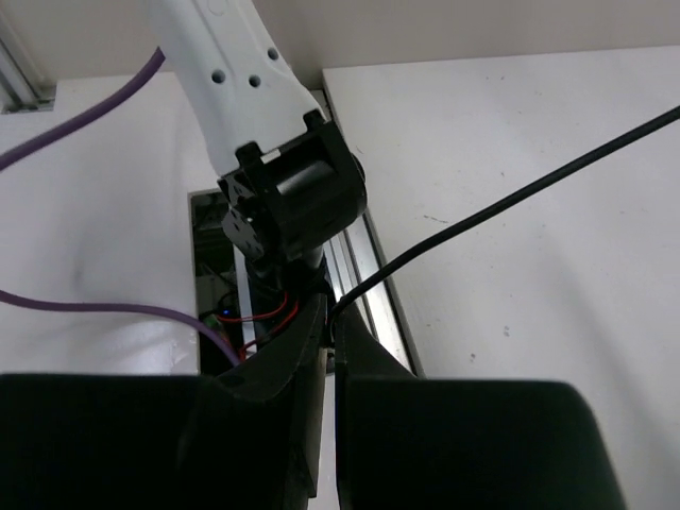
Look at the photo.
Operator: Can you tell how far point (298, 130) is from the camera? A rough figure will do.
Robot: Roughly 240 mm from the viewpoint.
Operator: How far away from the viewer does point (36, 209) sit? A rough figure will do.
Robot: It's 383 mm away.
Operator: From the camera's viewpoint, is point (26, 75) closer in than point (642, 21)? True or false?
Robot: True.
Operator: Is the camera more than 500 mm away from point (422, 336)? True or false?
Robot: False.
Operator: Where along the depth axis is point (248, 330), counting from the camera? A rough figure will do.
Robot: It's roughly 333 mm from the lens.
Operator: How far away from the viewer does point (396, 235) sit? A rough figure will do.
Robot: Close to 404 mm.
